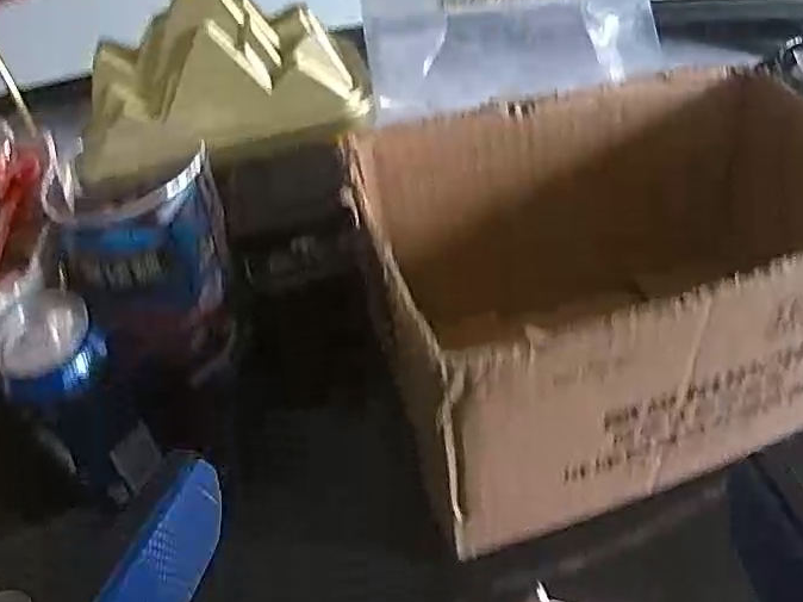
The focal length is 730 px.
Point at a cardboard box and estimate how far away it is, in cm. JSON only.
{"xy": [636, 284], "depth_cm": 45.2}
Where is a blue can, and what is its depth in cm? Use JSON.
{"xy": [48, 348], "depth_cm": 29.7}
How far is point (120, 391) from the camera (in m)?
0.330
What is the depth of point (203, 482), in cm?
11.0
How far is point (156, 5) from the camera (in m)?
1.246
